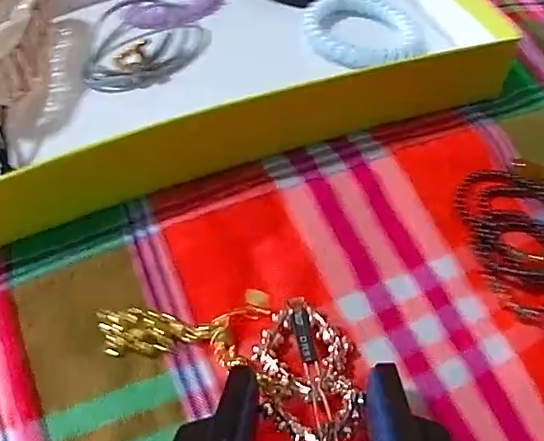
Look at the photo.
Of the spot at pixel (237, 72) and the spot at pixel (101, 149), the one with the larger depth is the spot at pixel (237, 72).
Between the spot at pixel (101, 149) and the spot at pixel (518, 6), the distance is 0.237m.
From where the picture was taken, the spot at pixel (436, 162) is about 0.179m away.
From the viewpoint of this photo, the spot at pixel (518, 6) is 0.245m away.
The vector from the spot at pixel (44, 393) to the spot at pixel (381, 118) has a length of 0.149m.
The depth of the spot at pixel (416, 107) is 0.186m.
The estimated depth of the spot at pixel (381, 118) from the camera is 0.184m.
From the viewpoint of this photo, the spot at pixel (44, 393) is 0.133m away.
